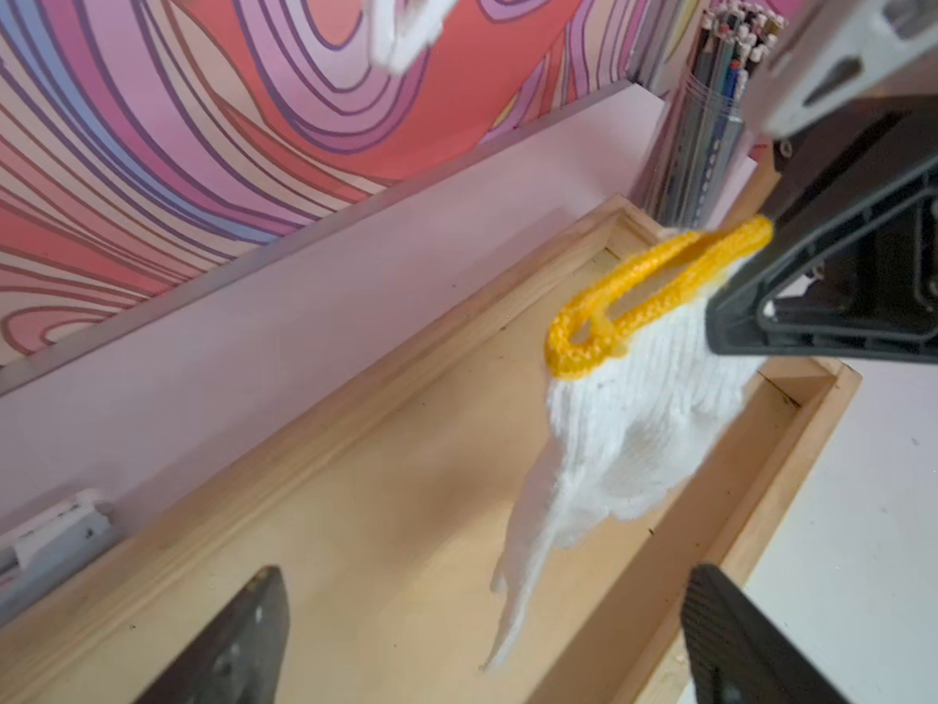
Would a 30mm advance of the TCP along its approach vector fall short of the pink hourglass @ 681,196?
I can't tell, because I don't see any pink hourglass.

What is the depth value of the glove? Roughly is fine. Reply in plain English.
Roughly 158mm.

